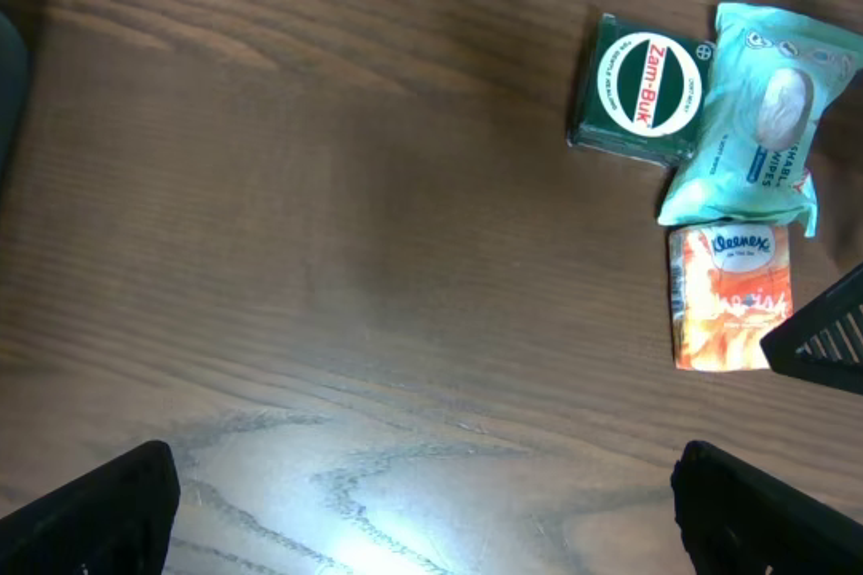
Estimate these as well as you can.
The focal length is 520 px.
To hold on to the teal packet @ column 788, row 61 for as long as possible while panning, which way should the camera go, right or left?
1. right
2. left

1

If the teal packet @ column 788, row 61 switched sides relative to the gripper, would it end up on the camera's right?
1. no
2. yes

1

